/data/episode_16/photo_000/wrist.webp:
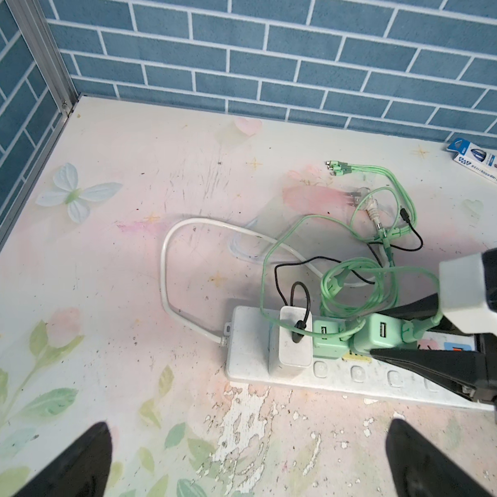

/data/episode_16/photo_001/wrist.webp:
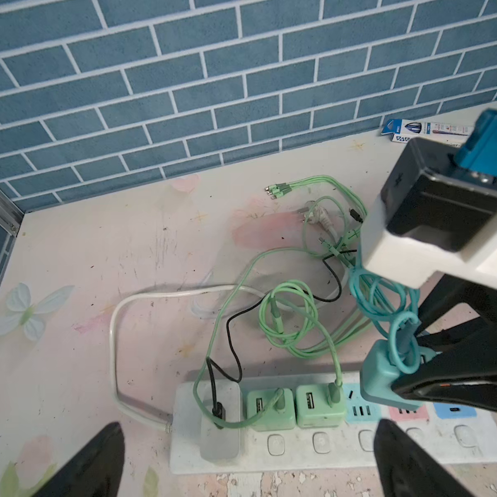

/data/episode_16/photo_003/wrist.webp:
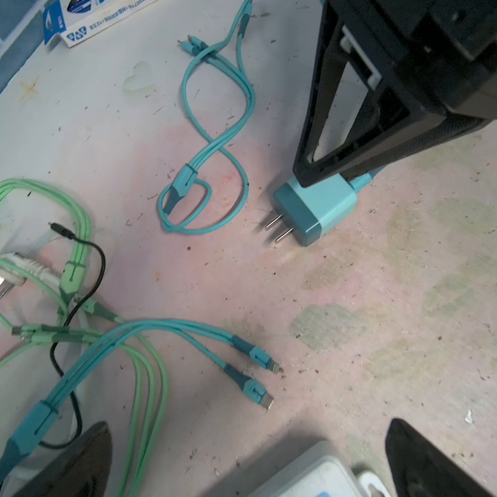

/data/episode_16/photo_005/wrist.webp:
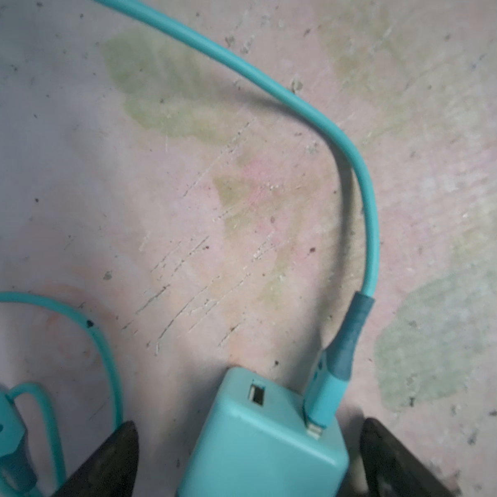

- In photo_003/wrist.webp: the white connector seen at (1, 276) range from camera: 9.1 inches.
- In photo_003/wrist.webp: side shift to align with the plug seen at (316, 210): 1.8 inches to the right.
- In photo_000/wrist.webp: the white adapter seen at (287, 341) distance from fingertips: 6.7 inches.
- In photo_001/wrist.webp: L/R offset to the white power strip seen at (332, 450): 3.2 inches to the right.
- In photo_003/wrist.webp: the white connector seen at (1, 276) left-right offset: 7.9 inches to the left.
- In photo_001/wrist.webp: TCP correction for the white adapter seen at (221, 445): 0.7 inches to the left, then 4.8 inches down.
